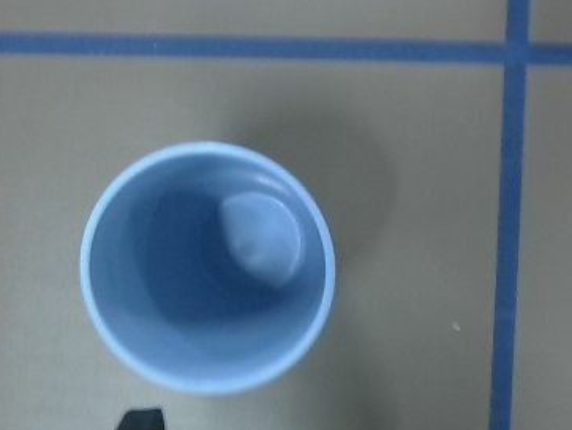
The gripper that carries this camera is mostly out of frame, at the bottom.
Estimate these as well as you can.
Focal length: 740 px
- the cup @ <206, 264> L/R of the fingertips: Left.
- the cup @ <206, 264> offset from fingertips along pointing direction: 17.3 cm.
